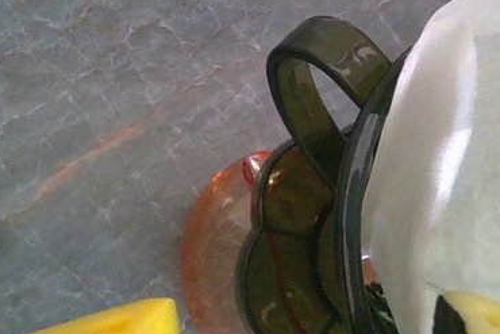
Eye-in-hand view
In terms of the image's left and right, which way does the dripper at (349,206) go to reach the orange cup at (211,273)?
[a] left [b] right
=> [a]
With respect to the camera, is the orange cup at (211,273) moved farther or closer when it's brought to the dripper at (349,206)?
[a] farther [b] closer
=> [b]
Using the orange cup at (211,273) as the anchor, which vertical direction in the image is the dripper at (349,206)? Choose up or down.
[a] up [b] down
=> [a]
